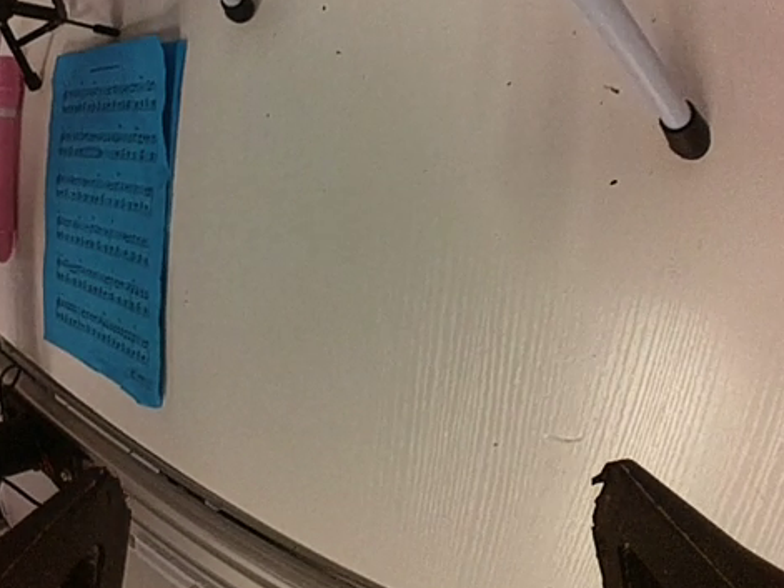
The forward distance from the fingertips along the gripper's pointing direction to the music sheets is 360 millimeters.
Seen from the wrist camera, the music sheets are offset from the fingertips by 222 millimeters to the left.
